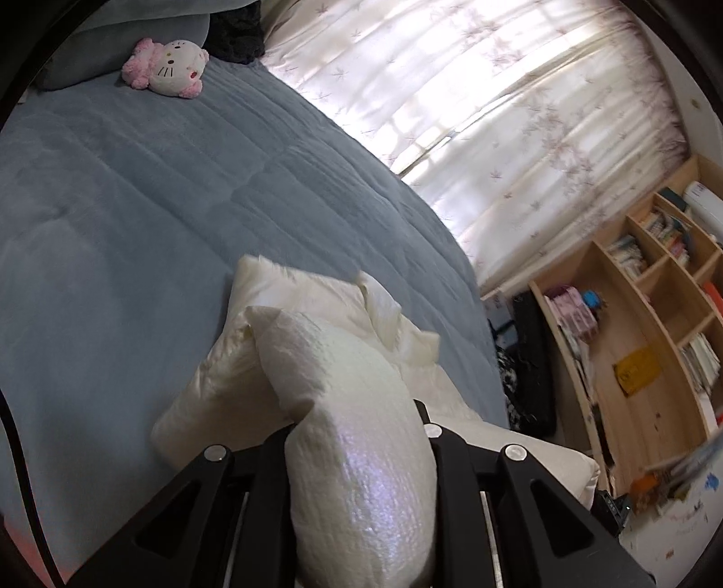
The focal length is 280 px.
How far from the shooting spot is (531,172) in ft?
3.737

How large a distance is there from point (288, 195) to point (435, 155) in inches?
39.28

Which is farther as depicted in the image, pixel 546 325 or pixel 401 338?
pixel 546 325

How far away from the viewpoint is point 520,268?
1406 mm

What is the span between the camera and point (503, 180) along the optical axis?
3.938ft

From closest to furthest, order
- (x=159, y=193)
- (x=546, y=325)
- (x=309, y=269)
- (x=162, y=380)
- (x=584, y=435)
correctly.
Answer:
(x=162, y=380) < (x=159, y=193) < (x=309, y=269) < (x=584, y=435) < (x=546, y=325)

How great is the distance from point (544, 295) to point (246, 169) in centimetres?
150.2

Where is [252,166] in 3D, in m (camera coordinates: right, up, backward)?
(-0.218, 0.260, -0.493)

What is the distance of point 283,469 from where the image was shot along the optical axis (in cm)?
6.2

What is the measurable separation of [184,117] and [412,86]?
3.379 feet

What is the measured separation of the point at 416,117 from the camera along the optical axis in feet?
3.655

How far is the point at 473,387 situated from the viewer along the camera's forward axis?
0.685 meters

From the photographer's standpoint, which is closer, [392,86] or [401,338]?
[401,338]

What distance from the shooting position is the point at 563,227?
123.1cm

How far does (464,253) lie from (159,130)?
1.414 metres

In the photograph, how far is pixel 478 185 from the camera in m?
1.255

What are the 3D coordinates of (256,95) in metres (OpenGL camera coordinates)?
(-0.329, 0.634, -0.678)
